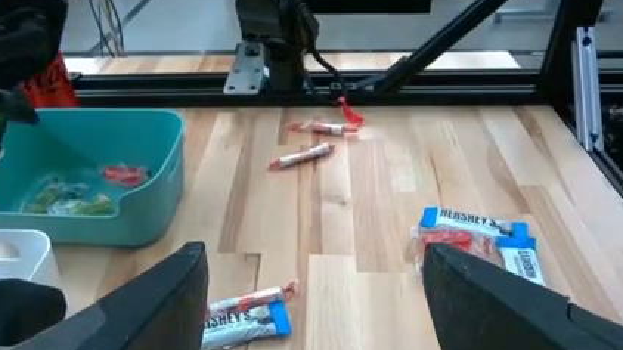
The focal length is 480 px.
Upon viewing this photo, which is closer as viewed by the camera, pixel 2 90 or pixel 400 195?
pixel 2 90

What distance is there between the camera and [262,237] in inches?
18.26

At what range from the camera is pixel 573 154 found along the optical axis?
1.876 ft

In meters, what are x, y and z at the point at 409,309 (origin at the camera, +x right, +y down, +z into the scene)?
(0.079, 0.109, 0.395)

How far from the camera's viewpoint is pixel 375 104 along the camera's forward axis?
0.669 m

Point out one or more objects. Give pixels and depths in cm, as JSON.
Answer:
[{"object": "teal bin", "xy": [93, 182], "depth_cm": 52.2}]

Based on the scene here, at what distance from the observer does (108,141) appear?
52.3 cm

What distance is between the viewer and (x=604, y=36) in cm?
305.3

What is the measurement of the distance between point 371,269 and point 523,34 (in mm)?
3006

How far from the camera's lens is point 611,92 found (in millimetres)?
650

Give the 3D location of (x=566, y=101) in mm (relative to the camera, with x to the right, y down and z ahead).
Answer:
(328, -96, 645)

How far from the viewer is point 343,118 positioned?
25.16 inches

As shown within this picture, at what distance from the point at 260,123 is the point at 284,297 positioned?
295 mm

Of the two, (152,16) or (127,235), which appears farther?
(152,16)

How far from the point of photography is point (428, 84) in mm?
684

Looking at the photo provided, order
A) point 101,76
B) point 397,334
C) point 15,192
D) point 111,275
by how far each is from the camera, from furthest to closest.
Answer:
point 101,76, point 15,192, point 111,275, point 397,334

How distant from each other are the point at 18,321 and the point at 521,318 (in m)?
0.260

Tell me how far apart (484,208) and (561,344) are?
453 millimetres
